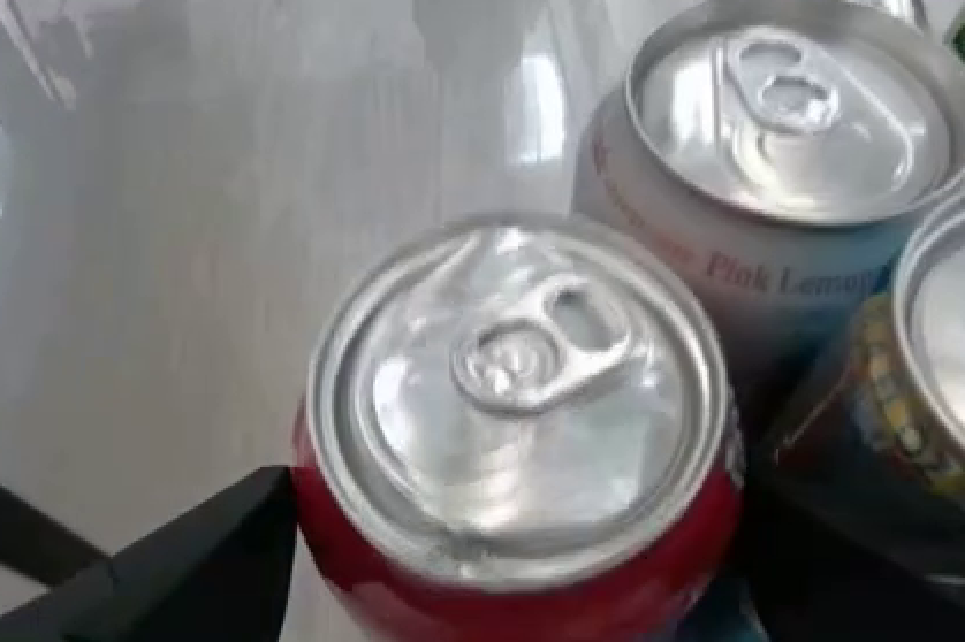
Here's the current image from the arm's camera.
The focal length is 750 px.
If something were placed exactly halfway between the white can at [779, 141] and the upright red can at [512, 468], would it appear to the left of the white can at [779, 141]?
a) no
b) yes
b
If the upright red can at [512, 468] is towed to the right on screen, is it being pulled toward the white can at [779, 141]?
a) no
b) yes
b
